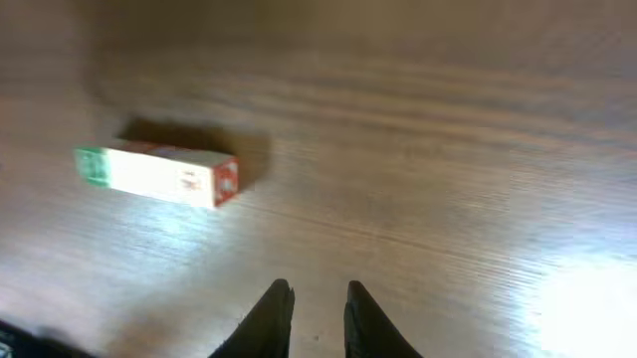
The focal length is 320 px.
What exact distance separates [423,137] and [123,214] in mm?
265

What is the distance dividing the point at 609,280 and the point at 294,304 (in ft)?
0.64

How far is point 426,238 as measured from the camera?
0.20m

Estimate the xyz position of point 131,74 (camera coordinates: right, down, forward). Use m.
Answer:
(-0.139, -0.079, 0.242)

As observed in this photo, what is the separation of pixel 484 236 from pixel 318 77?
0.441 ft

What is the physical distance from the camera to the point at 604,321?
0.578 feet

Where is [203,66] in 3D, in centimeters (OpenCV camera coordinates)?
(-7.6, -7.6, 21.9)

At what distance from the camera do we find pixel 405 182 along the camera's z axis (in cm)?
19.3

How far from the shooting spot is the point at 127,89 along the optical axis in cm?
24.8

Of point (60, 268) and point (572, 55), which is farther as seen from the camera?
point (60, 268)

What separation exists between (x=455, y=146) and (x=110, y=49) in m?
0.25

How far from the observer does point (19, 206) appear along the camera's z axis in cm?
34.8

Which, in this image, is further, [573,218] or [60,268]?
[60,268]

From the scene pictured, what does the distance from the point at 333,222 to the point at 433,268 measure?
0.07 meters

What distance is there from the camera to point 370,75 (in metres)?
0.18

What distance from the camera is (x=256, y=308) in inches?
2.91

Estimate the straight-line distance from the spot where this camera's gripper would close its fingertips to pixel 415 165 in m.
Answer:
0.12

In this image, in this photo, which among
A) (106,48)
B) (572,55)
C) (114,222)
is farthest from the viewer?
(114,222)

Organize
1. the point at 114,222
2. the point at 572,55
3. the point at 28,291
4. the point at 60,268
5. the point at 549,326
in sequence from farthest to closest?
1. the point at 28,291
2. the point at 60,268
3. the point at 114,222
4. the point at 549,326
5. the point at 572,55

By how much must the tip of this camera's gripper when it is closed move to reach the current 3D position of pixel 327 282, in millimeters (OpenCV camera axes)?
(9, 41, 139)

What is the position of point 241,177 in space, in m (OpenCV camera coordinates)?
(-0.054, 0.000, 0.234)

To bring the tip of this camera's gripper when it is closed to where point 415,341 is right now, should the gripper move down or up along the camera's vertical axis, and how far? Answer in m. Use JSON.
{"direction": "down", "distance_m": 0.078}

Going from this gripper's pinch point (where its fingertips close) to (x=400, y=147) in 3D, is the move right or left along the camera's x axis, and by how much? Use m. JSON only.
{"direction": "right", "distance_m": 0.050}

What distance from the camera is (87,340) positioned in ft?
1.25

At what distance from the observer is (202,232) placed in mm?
263

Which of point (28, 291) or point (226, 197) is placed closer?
point (226, 197)

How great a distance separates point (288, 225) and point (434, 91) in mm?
129
